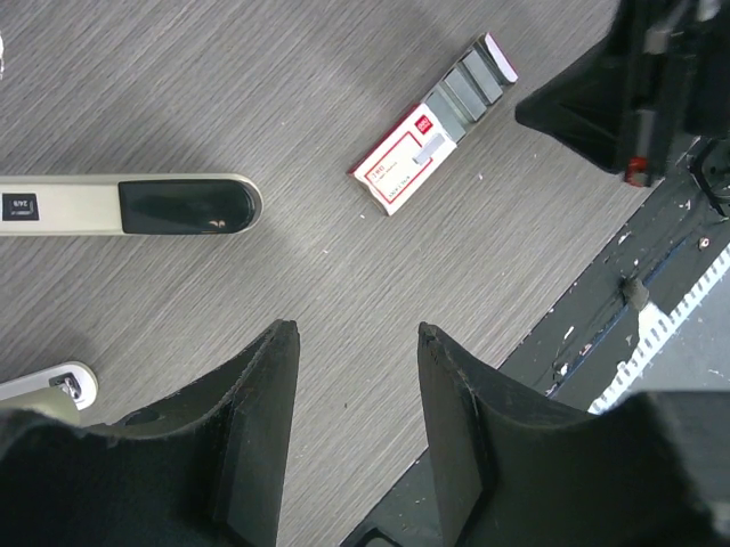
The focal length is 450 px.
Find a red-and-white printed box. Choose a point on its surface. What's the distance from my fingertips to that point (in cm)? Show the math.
Where the fingertips would meet: at (355, 330), depth: about 14.9 cm
Red-and-white printed box: at (416, 147), depth: about 29.5 cm
Ahead = object depth - fingertip depth = 29.5 - 14.9 = 14.6 cm
Right of the fingertips: about 3.7 cm
Down from the fingertips: about -10.3 cm
Total distance = sqrt(ahead^2 + right^2 + down^2) = sqrt(14.6^2 + 3.7^2 + (-10.3)^2) = 18.2 cm
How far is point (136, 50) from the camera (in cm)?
24.6
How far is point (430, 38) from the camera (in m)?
0.30
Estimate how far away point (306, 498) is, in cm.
33.5
